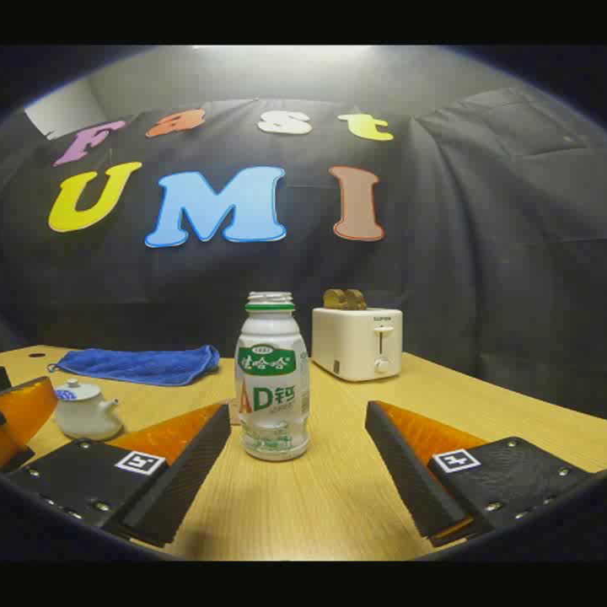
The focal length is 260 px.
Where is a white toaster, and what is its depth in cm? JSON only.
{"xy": [357, 346], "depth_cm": 41.6}
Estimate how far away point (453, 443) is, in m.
0.078
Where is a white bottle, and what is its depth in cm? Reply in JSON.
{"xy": [270, 351], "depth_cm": 19.1}
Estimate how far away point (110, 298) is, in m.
0.545
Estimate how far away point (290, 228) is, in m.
0.575
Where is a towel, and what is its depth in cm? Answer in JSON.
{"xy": [139, 367], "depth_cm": 40.0}
